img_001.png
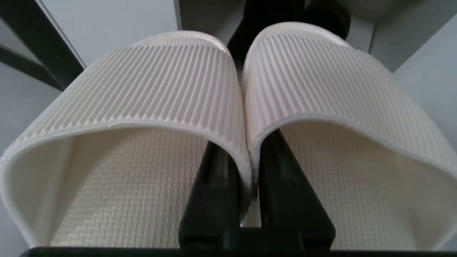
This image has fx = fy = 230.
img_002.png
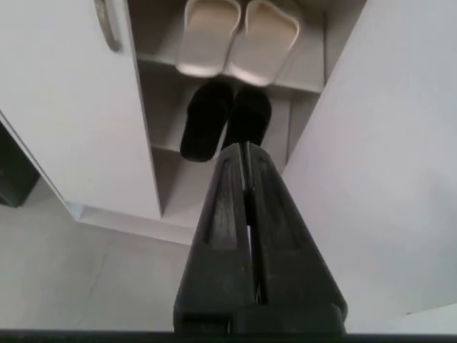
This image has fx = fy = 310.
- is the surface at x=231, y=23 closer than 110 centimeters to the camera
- Yes
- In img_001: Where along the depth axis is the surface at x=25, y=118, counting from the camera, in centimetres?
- 67.7 centimeters
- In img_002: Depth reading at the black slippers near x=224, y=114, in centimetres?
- 62.9 centimeters
